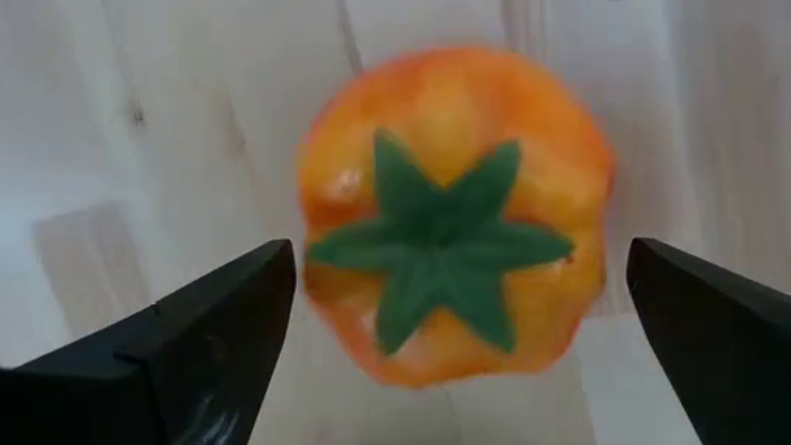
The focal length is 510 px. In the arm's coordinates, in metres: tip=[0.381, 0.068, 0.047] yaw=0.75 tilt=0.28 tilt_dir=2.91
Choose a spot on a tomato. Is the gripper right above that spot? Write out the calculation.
Tomato: pixel (447, 212)
Where the gripper would land: (464, 262)
Gap right in the image: about -0.002 m
Gap up in the image: about 0.014 m
Image right, in the arm's axes = (cos(yaw), sin(yaw)) = (cos(0.75), sin(0.75)) = (0.732, 0.682)
Image up, in the arm's axes = (-sin(yaw), cos(yaw)) = (-0.682, 0.732)
Move = gap right * image right + gap up * image up = -0.002 * (0.732, 0.682) + 0.014 * (-0.682, 0.732) = (-0.011, 0.009) m
Goal = tip + move = (0.381, 0.068) + (-0.011, 0.009) = (0.370, 0.077) m
Length of the move = sqrt((-0.011)^2 + 0.009^2) = 0.014 m
Lined up (within 0.02 m)? 0.014 < 0.02, so yes
